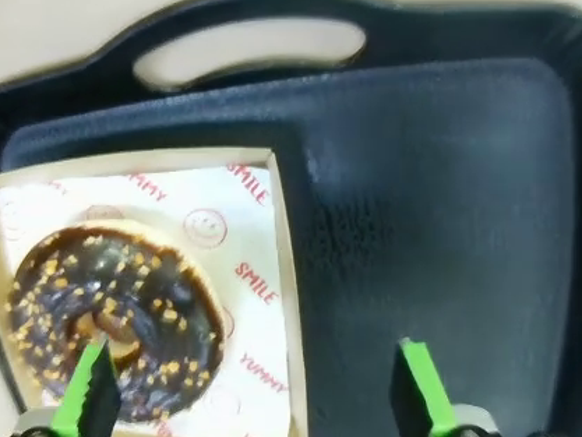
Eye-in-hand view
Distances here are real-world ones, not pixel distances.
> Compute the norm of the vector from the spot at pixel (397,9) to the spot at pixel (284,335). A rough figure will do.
133 mm
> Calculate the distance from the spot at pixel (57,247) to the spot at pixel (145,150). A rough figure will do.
54 mm
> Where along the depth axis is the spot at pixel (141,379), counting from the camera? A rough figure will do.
191 mm
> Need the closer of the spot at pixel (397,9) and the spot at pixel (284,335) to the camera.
the spot at pixel (397,9)
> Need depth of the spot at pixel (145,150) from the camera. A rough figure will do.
200 mm
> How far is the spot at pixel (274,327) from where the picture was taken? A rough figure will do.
204 mm
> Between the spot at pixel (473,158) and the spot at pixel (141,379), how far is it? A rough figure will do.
159 mm
